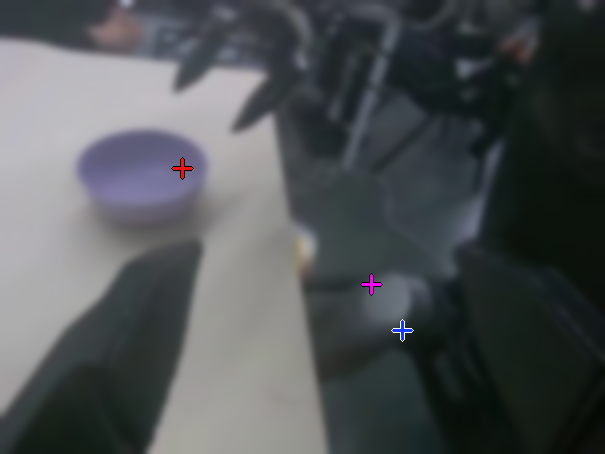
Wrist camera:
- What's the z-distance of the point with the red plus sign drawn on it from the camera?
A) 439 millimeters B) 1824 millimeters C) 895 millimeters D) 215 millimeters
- A) 439 millimeters
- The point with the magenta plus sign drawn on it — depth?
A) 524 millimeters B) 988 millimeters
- A) 524 millimeters
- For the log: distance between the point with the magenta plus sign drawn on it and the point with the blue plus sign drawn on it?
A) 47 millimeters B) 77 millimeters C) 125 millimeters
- B) 77 millimeters
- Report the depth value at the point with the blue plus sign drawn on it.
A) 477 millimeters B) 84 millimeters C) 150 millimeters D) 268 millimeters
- A) 477 millimeters
